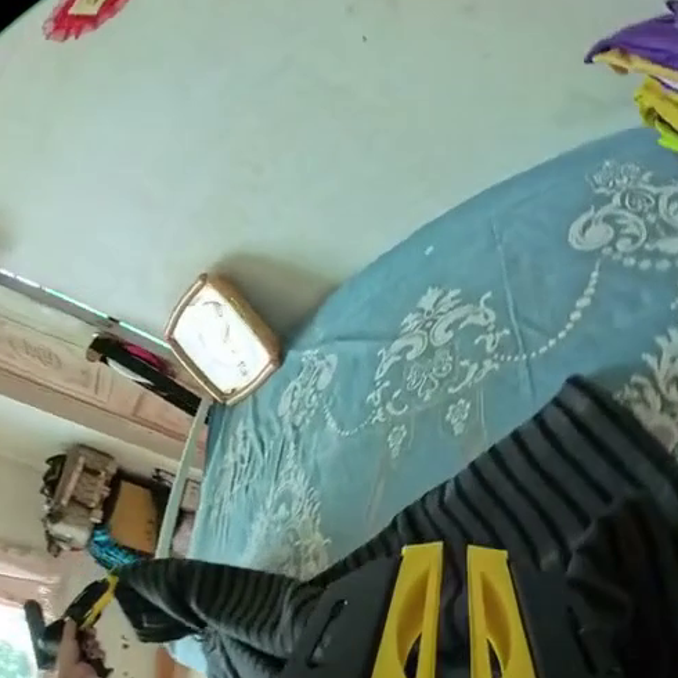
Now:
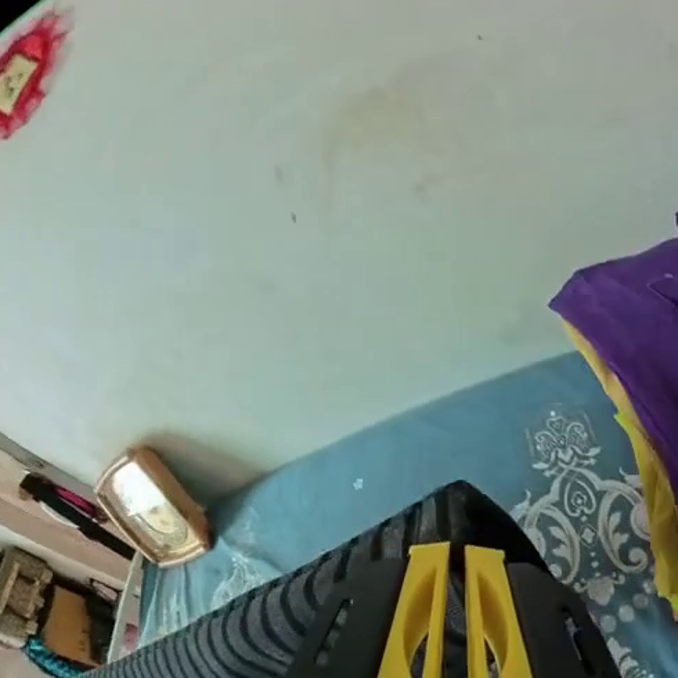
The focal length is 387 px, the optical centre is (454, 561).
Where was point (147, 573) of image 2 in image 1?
[214, 415]
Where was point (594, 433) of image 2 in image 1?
[646, 166]
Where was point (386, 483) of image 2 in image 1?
[457, 240]
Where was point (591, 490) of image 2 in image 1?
[650, 194]
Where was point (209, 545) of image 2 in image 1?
[279, 362]
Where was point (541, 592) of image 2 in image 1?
on the gripper
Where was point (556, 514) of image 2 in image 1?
[620, 211]
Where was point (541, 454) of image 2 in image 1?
[601, 184]
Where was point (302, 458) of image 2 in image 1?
[372, 261]
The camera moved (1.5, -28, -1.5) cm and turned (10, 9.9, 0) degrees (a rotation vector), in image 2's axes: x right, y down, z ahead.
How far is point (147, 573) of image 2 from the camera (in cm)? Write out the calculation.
Same point in image 1: (214, 415)
Lens distortion: too large to triangulate
Depth: about 86.9 cm
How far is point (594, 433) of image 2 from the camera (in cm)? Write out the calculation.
Same point in image 1: (646, 166)
Lens distortion: too large to triangulate
Depth: about 42.2 cm
